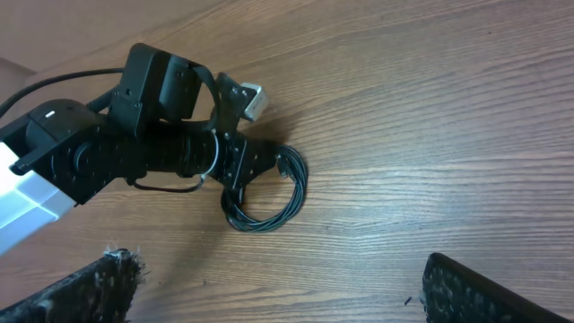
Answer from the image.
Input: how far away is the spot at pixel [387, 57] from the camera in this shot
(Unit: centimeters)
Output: 42.5 centimeters
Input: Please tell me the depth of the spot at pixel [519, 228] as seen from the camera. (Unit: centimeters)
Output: 31.9 centimeters
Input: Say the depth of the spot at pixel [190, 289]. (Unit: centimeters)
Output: 47.6 centimeters
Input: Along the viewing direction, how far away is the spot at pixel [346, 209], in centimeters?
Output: 40.1 centimeters
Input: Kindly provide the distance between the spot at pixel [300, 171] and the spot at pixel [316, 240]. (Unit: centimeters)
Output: 10.1 centimeters
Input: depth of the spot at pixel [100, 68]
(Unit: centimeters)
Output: 72.9 centimeters
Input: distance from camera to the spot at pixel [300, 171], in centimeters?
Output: 43.6 centimeters
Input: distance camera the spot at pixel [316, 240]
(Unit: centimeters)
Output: 40.9 centimeters
